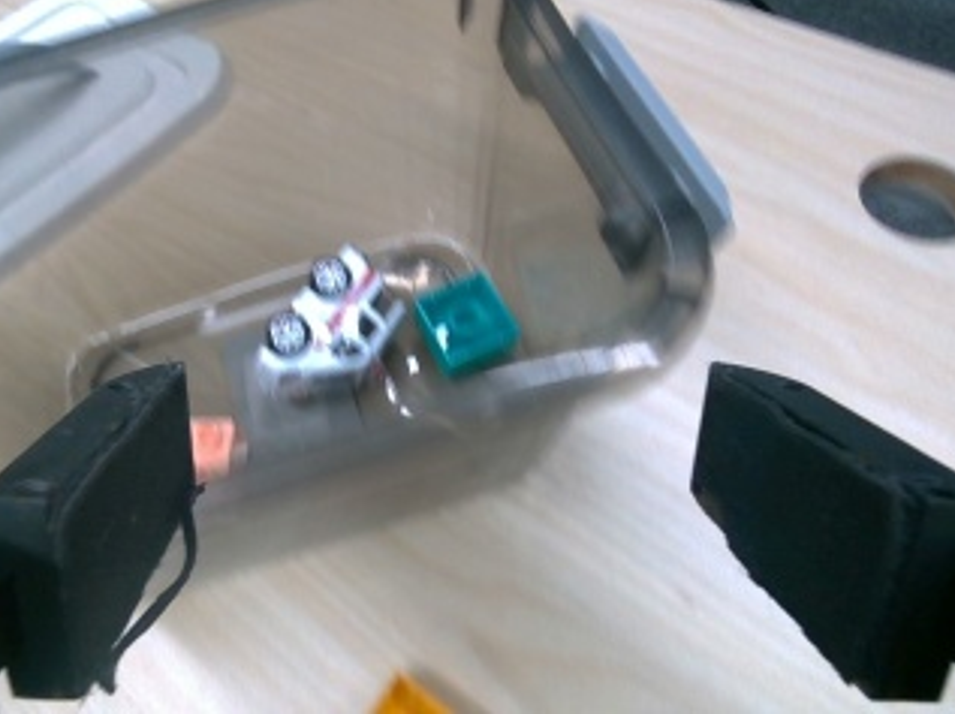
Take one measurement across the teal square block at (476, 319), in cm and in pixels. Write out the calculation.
True span ≈ 3.6 cm
Endpoints: (427, 344), (505, 305)
Span in pixels = √((505 - 427)² + (344 - 305)²) = 87 px
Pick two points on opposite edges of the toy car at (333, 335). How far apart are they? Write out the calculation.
True span ≈ 3.8 cm
Endpoints: (294, 304), (372, 365)
Span in pixels = √((372 - 294)² + (365 - 304)²) = 99 px
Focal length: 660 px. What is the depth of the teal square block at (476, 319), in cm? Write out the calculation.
Depth = focal length · true span / span in pixels = 660 · 3.6 / 87 = 27.3 cm
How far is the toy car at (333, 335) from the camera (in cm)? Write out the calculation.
Depth = focal length · true span / span in pixels = 660 · 3.8 / 99 = 25.3 cm
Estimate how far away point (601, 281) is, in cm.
18.7
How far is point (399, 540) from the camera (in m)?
0.250
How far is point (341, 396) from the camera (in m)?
0.279
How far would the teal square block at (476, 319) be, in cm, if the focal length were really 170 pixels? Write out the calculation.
Depth = focal length · true span / span in pixels = 170 · 3.6 / 87 = 7.0 cm
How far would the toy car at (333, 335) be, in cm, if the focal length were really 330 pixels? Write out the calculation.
Depth = focal length · true span / span in pixels = 330 · 3.8 / 99 = 12.7 cm
